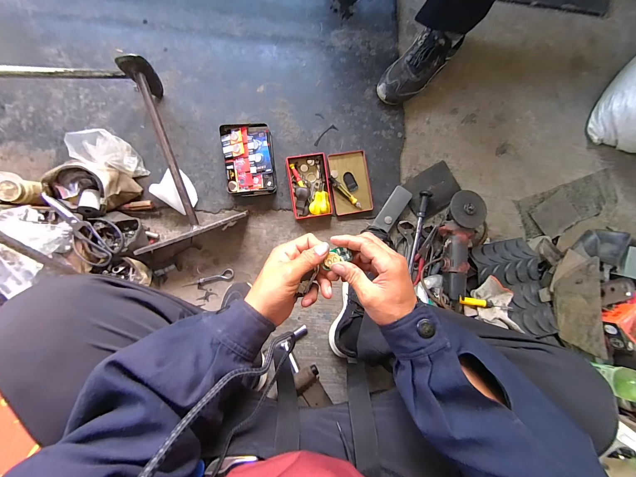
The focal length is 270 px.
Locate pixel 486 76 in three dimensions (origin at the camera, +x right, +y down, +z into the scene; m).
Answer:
(0.474, -0.454, 0.755)

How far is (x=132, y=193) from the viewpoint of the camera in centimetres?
60.8

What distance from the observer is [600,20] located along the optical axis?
0.726 metres

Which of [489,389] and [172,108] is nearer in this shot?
[489,389]

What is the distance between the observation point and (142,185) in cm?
63.3

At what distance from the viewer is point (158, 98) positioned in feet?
2.058

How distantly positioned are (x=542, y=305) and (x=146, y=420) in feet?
2.820

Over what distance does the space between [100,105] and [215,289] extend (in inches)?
19.58

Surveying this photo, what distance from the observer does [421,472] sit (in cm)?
31.5

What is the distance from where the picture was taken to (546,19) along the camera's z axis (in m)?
0.727

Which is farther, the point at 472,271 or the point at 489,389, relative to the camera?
the point at 472,271

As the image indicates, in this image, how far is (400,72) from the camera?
2.144 feet

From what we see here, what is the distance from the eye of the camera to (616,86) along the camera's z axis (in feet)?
2.274

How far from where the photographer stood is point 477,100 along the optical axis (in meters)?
0.749

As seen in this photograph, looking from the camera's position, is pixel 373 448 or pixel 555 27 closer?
pixel 373 448

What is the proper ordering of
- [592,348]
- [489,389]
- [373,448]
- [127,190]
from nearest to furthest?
1. [489,389]
2. [373,448]
3. [127,190]
4. [592,348]

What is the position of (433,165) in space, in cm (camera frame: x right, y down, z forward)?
(31.8, -20.0, 73.8)

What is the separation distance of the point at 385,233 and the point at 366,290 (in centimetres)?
40.1

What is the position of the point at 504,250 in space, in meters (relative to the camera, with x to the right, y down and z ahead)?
(0.509, 0.032, 0.733)

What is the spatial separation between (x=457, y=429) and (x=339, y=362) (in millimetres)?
441

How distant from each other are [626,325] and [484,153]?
54.7cm

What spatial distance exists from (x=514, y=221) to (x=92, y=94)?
3.662ft

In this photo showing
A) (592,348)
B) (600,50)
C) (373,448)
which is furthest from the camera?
(600,50)
